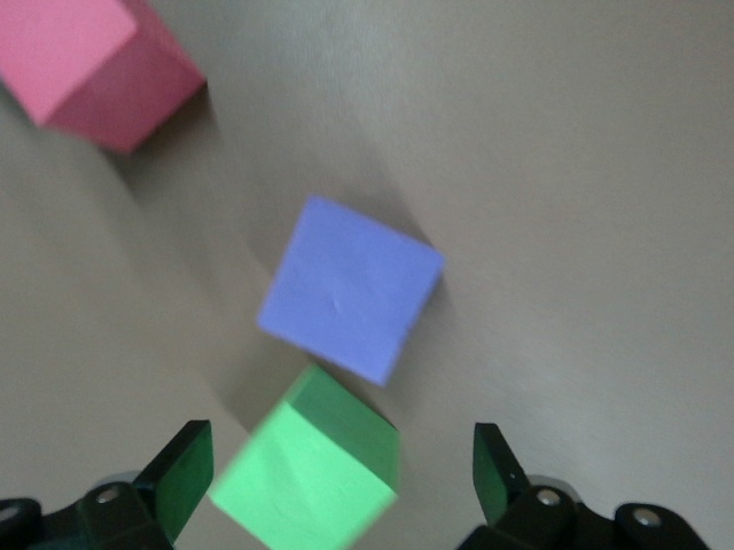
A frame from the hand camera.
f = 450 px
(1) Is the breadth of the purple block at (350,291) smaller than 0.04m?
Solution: no
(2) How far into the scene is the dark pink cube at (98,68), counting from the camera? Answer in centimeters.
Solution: I'd estimate 18.1cm.
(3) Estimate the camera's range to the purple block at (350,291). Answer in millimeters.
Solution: That's 182mm.
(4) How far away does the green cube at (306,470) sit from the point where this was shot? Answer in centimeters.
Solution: Roughly 19.4cm.
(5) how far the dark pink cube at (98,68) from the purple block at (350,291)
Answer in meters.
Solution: 0.139m
